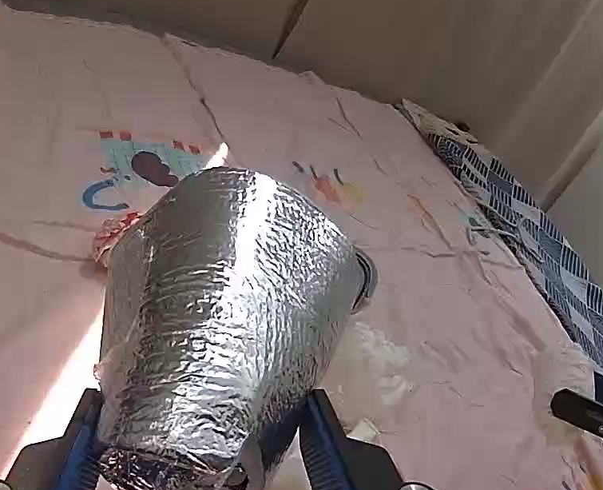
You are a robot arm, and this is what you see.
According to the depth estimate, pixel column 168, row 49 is 72.5 centimeters from the camera.
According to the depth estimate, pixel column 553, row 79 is 125.6 centimeters from the camera.
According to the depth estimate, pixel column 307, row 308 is 11.4 centimeters from the camera.
